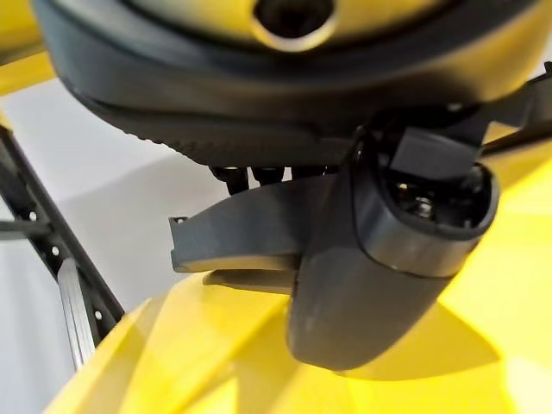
Looking at this photo, what's the depth of the surface at <498, 48>? Say it as you would aloud.
four centimetres

What's the depth of the surface at <352, 15> in this frame? Say it as you would aloud.
five centimetres

I need the actual distance from the surface at <434, 289> to the surface at <193, 147>, not the on-screen one. Say it as you would aloud.
eight centimetres

